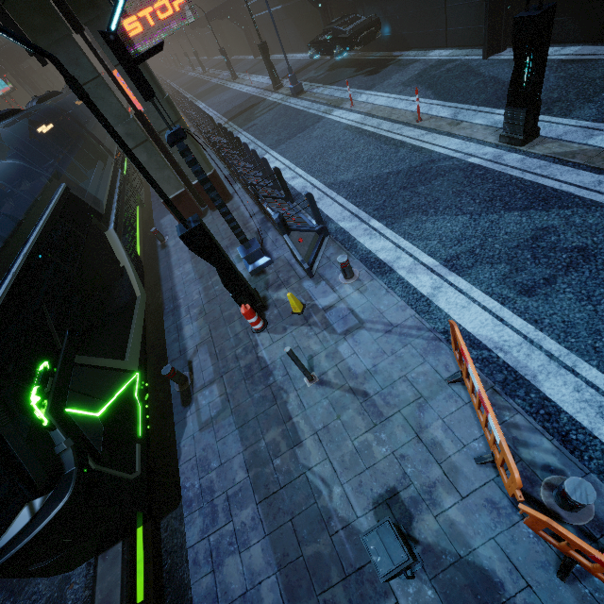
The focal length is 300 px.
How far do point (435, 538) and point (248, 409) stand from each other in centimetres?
331

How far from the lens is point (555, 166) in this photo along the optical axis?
21.1 feet

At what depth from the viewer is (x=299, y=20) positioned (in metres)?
22.2

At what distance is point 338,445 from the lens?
452 cm

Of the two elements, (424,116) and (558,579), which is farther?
(424,116)

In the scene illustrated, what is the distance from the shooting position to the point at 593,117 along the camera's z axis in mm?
6918

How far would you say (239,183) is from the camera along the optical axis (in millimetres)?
12188

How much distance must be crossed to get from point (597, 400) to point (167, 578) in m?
7.07

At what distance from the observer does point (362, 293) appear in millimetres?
6207

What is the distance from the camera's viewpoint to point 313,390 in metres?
5.25

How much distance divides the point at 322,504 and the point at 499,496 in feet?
7.11

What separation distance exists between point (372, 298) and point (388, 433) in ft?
8.46

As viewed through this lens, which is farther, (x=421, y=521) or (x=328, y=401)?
(x=328, y=401)

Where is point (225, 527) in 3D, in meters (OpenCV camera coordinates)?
(-1.12, 3.28, 4.40)

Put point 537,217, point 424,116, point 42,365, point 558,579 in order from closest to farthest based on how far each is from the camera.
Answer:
point 558,579, point 42,365, point 537,217, point 424,116

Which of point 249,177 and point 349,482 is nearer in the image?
point 349,482

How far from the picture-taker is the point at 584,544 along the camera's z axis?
7.89ft

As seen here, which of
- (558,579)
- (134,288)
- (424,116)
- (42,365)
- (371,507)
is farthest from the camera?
(424,116)

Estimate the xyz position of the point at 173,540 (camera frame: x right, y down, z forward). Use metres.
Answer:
(-2.33, 4.30, 5.45)

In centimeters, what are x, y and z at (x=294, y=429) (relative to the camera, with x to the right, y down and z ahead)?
(-12, 209, 493)

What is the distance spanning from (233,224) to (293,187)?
3.92 m

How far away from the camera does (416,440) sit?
13.7 feet

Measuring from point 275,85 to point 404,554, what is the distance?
23493 millimetres
